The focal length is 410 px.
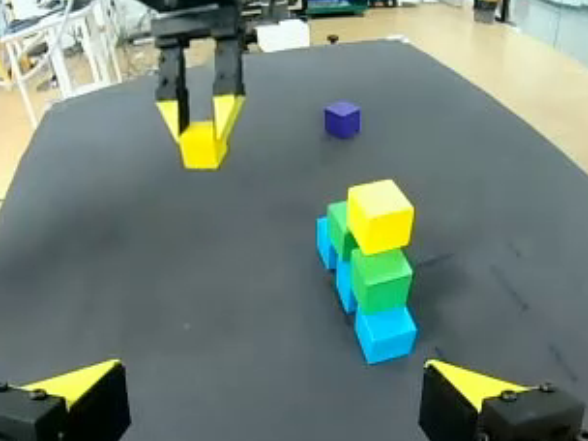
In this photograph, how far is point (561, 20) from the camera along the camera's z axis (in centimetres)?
303.2

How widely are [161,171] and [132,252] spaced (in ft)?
0.40

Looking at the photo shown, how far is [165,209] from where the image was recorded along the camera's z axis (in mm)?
378

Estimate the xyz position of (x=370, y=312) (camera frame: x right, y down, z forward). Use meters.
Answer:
(0.047, 0.056, 0.244)

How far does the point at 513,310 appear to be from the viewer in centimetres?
27.0

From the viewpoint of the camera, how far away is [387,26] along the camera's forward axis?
133.66 inches

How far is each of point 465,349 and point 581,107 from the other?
2793 millimetres

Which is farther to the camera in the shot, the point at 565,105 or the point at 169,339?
the point at 565,105

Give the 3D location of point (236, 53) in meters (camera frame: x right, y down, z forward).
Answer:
(-0.047, -0.138, 0.315)

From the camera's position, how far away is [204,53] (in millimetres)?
3056

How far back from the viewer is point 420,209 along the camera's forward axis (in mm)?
360

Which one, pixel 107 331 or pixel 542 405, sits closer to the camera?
pixel 542 405

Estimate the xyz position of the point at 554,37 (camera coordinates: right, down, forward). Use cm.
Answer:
(261.4, -184.1, 320.0)

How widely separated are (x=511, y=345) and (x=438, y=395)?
201mm

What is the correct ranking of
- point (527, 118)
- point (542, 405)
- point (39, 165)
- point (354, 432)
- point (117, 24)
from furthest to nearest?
point (117, 24), point (527, 118), point (39, 165), point (354, 432), point (542, 405)

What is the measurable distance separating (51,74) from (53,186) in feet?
11.53

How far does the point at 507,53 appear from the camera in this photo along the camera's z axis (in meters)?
2.90

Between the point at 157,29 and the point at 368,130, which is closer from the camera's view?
the point at 157,29

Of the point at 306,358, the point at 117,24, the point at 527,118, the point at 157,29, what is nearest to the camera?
the point at 306,358

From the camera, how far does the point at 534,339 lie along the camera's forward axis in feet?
0.82

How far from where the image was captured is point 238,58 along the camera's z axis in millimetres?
317

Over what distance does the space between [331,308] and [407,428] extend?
4.02 inches

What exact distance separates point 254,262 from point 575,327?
261mm
